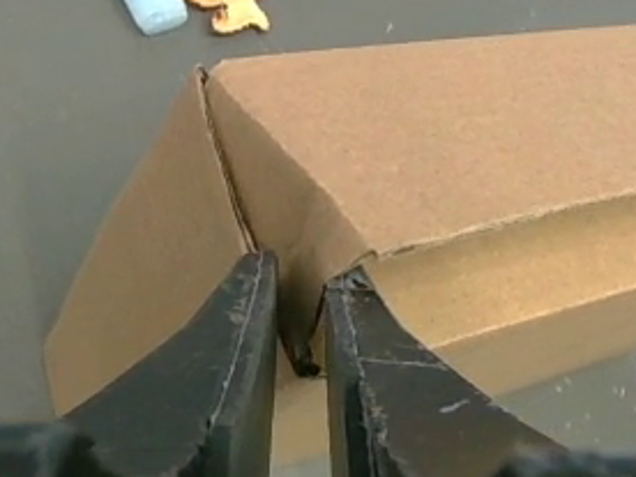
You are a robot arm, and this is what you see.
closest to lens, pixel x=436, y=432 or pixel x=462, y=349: Pixel x=436, y=432
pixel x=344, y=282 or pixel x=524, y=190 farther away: Pixel x=524, y=190
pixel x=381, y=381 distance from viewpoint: 9.3cm
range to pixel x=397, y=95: 16.9cm
